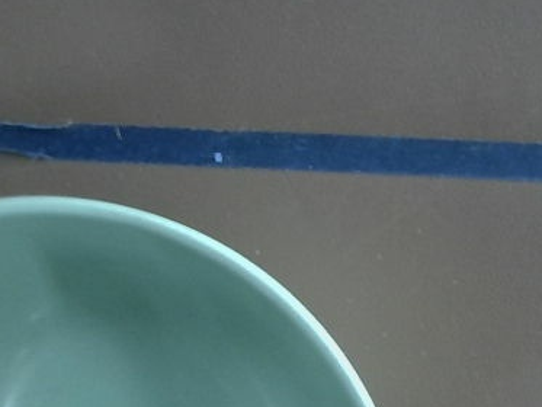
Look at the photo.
the spot at pixel (464, 327) distance to camera = 17.5 cm.
camera range to the spot at pixel (353, 92) = 17.4 cm.
the spot at pixel (525, 80) depth value = 16.9 cm.
distance camera to the spot at pixel (382, 188) = 17.5 cm.
camera range to the spot at pixel (317, 262) = 17.9 cm.
the spot at pixel (464, 327) to the spot at pixel (382, 188) dist = 4.3 cm.
